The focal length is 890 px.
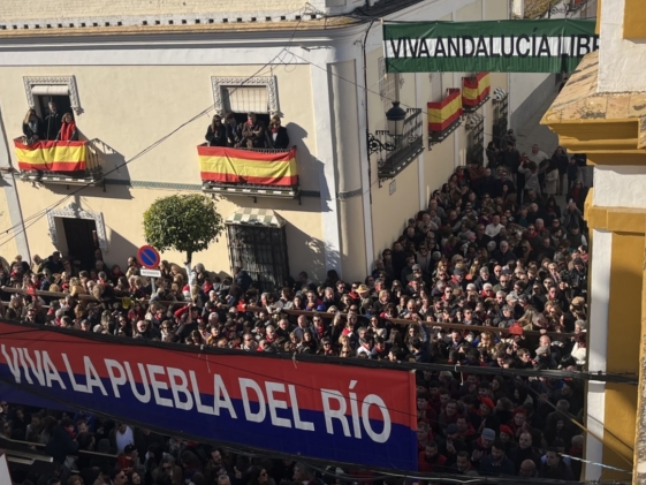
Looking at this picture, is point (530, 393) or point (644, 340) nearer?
point (644, 340)

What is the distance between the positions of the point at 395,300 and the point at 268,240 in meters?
4.16

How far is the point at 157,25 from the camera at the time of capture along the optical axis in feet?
56.1

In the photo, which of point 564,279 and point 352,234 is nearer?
point 564,279

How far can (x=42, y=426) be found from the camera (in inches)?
466

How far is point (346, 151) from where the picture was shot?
16.7m

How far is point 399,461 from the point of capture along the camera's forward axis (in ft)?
20.3

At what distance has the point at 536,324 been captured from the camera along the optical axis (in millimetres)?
12504

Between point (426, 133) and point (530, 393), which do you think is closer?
point (530, 393)

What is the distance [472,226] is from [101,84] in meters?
7.96

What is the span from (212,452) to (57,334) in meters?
4.00

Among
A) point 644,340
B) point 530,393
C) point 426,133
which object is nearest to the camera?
point 644,340

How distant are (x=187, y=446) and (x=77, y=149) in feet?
31.2

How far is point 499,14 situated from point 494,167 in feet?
17.7

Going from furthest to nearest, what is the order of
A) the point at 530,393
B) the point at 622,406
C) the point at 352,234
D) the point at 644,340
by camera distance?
the point at 352,234, the point at 530,393, the point at 622,406, the point at 644,340

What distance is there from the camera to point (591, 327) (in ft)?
24.5

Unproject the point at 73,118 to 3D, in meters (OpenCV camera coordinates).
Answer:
(-5.22, -2.59, 18.69)

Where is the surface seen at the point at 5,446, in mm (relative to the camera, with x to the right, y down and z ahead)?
(-4274, 2739, 11796)

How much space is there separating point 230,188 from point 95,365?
1067 centimetres

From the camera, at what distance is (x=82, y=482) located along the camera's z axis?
1010cm

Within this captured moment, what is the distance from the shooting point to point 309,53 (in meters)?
16.2

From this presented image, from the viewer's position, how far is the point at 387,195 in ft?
60.1

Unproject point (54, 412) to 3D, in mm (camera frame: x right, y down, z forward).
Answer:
(-3801, 2413, 12464)
